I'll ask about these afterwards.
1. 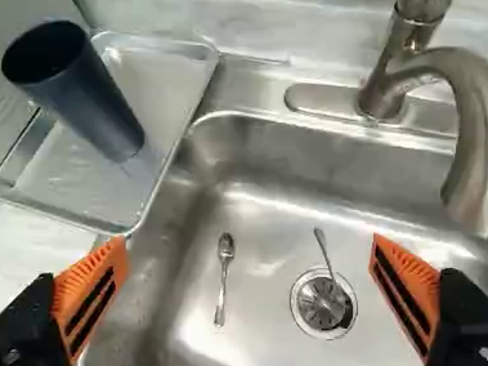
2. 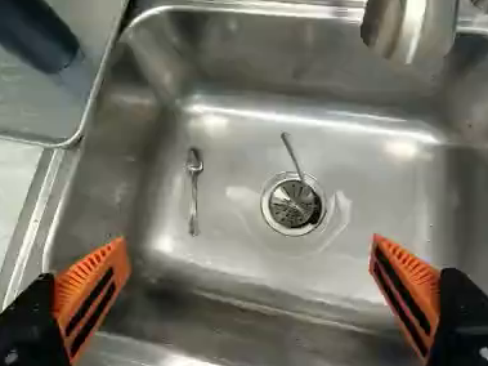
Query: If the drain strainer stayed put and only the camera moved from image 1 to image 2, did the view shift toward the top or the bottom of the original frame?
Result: The bottom
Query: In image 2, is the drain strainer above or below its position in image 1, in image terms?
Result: Above
